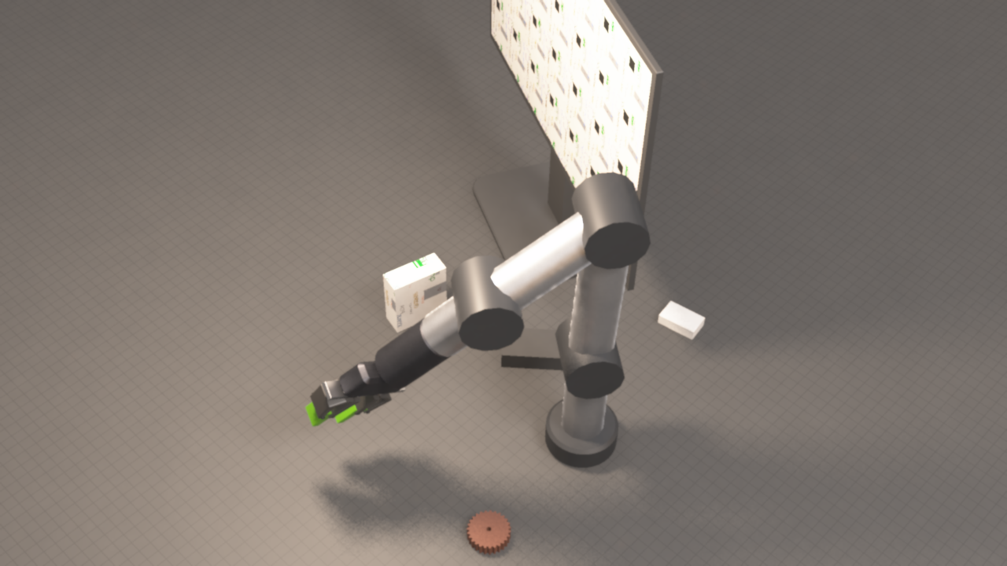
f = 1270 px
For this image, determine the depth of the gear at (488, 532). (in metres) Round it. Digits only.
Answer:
1.4
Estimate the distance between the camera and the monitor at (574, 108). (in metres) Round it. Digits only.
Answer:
1.5
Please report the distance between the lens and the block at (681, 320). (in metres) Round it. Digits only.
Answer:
1.6
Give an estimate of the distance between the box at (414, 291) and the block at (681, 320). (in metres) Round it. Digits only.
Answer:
0.3
